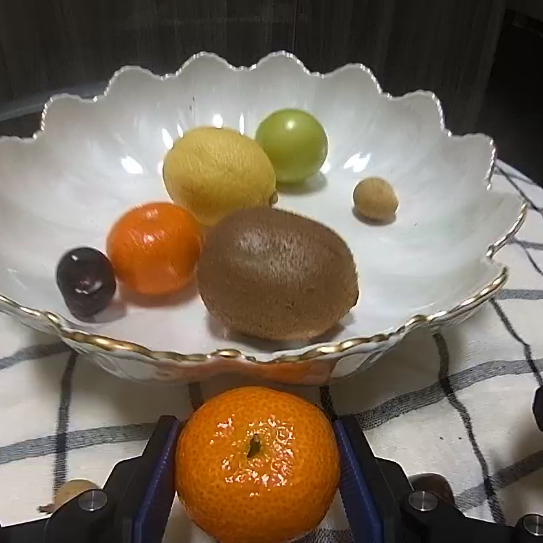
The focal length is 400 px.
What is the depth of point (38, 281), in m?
0.160
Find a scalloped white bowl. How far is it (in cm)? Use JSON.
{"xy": [422, 248], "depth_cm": 20.3}
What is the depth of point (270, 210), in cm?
15.6
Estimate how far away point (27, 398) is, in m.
0.159
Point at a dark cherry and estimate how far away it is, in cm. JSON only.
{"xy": [85, 281], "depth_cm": 15.4}
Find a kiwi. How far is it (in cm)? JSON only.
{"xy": [278, 273], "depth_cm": 14.2}
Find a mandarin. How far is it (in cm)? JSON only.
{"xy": [257, 466], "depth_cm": 9.3}
